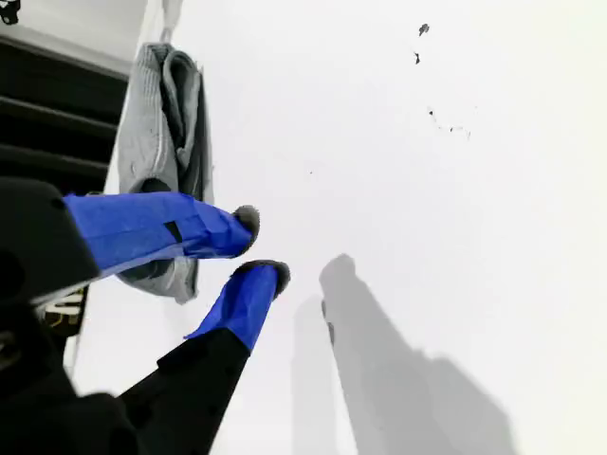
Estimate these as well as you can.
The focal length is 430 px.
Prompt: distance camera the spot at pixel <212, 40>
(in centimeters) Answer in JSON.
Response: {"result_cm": 30.4}

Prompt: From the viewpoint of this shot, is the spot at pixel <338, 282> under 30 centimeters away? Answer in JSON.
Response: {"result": true}

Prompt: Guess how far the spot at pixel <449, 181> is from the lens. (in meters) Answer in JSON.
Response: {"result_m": 0.120}

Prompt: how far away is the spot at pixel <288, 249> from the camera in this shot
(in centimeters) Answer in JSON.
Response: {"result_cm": 18.5}

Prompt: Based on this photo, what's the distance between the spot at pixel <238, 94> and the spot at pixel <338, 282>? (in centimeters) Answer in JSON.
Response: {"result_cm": 14.8}

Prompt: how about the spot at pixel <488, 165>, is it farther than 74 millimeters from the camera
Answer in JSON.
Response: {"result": true}

